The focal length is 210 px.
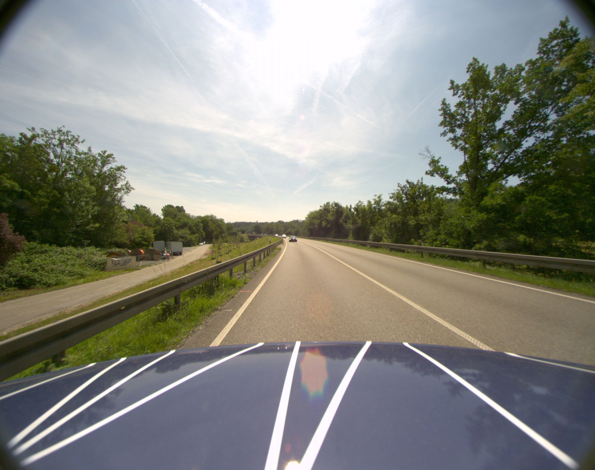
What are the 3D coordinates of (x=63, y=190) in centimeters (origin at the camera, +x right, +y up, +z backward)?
(-3496, 702, -3111)

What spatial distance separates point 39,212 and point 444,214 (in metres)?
46.9

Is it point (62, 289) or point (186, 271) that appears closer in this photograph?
point (62, 289)

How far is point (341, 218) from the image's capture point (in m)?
46.4

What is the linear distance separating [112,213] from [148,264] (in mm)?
14209

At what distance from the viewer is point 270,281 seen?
760 cm

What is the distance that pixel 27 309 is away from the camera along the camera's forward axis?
43.4 feet

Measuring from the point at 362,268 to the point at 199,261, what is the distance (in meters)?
35.7

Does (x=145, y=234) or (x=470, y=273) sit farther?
(x=145, y=234)

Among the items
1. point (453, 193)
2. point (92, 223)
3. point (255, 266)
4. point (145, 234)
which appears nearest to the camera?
point (255, 266)

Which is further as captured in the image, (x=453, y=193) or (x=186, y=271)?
(x=186, y=271)

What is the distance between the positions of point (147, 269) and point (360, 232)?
1250 inches

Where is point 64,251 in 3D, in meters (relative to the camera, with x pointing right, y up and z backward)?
(-28.27, -1.71, -25.21)

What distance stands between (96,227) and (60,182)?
7.67 meters

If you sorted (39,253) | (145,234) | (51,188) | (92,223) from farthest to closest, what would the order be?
(145,234) > (92,223) > (51,188) > (39,253)

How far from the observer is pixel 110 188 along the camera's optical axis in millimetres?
37432

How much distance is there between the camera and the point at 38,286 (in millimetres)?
18679

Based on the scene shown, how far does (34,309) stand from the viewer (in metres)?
13.2

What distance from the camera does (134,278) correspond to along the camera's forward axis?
22.9 meters

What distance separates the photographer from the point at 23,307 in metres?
13.6

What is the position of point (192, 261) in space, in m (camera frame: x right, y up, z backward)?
(-19.06, -4.40, -37.63)

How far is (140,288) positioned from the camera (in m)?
18.2

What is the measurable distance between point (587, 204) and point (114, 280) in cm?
3624
